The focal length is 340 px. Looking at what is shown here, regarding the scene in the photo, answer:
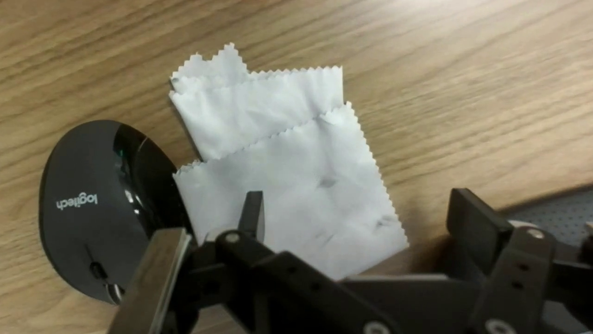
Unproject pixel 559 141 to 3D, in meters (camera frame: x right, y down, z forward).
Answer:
(0.145, -0.015, 0.189)

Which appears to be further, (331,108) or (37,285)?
(37,285)

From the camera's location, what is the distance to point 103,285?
0.16 m

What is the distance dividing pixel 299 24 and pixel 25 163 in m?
0.18

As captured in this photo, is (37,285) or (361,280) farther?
(37,285)

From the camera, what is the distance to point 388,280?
0.10 meters

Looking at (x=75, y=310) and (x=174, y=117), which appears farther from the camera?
(x=75, y=310)

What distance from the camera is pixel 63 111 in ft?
0.64

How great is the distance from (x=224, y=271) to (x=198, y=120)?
0.339ft

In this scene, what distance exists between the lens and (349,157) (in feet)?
0.63

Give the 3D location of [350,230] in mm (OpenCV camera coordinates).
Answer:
(31, 36, 199)

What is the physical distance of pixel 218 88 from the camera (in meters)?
0.19

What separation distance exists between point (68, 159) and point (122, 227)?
44mm

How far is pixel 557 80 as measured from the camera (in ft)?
0.60

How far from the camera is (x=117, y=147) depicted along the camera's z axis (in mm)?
168

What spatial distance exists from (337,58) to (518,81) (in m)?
0.10

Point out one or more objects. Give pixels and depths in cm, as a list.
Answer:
- white cloth (287, 158): 19.3 cm
- black mouse (87, 204): 15.8 cm

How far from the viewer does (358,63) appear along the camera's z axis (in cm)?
18.5
